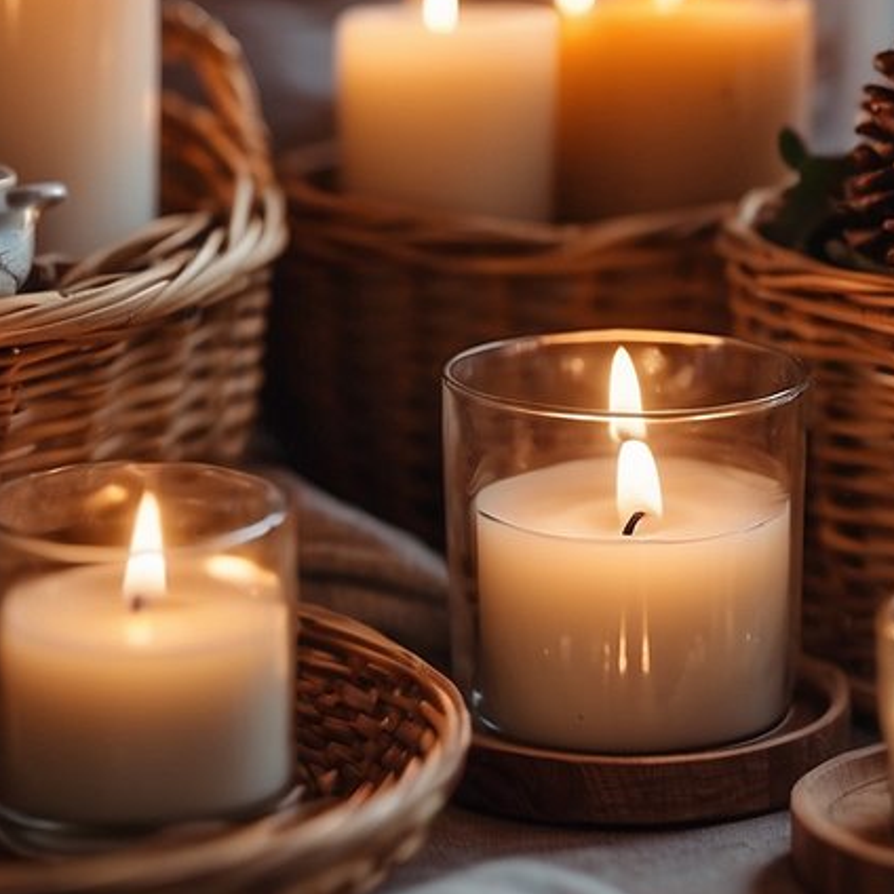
the clear glass candle holder at (625,534) - width	9.6 centimetres.
depth at the clear glass candle holder at (625,534)	114.5 centimetres.
the white pillar candle at (47,24) z distance from camera	125.2 centimetres.
